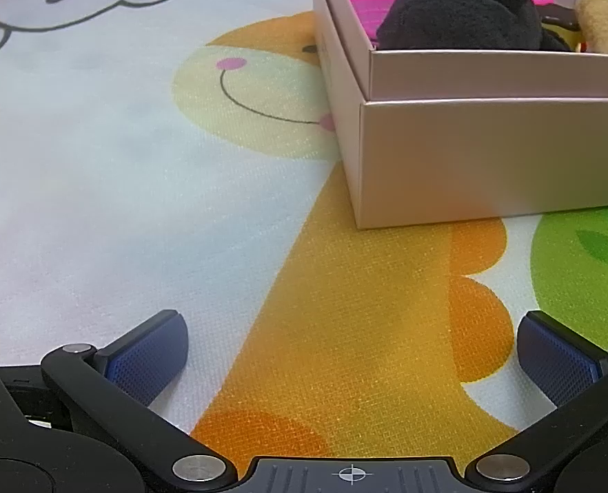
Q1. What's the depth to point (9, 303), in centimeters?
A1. approx. 16.5 cm

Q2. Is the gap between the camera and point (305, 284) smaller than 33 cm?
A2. yes

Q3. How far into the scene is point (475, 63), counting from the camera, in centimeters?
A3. approx. 14.4 cm

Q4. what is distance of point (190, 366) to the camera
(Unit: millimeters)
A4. approx. 146 mm

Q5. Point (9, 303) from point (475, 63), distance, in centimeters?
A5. approx. 17.9 cm

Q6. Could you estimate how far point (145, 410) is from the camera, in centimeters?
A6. approx. 7.8 cm

